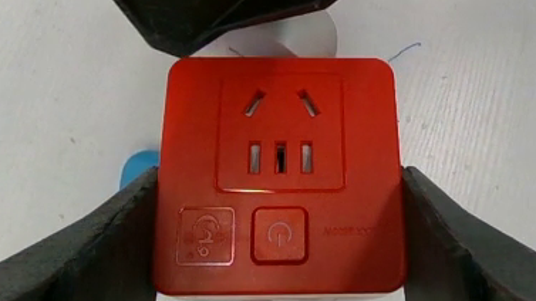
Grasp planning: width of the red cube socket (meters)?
It's about 0.058m across.

